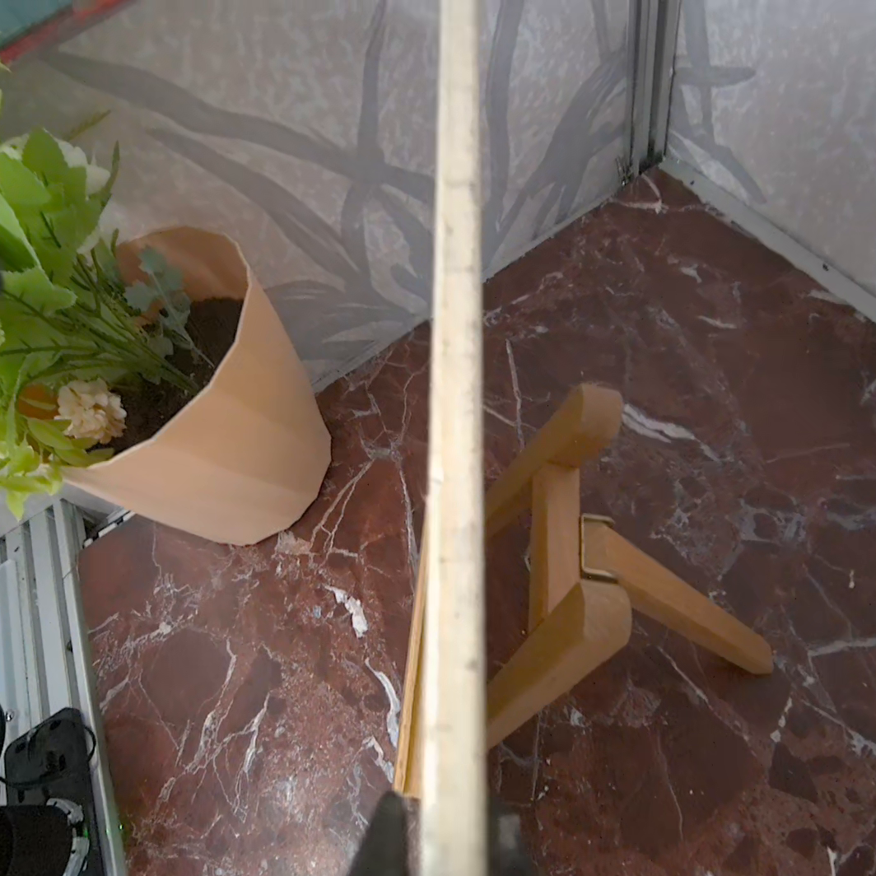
**gripper has to go right for the small wooden easel at (582, 543)?
[A] No
[B] Yes**
[B] Yes

**What forward distance along the tool axis separates the fingertips from the small wooden easel at (582, 543)?
[A] 0.12 metres
[B] 0.23 metres**
[A] 0.12 metres

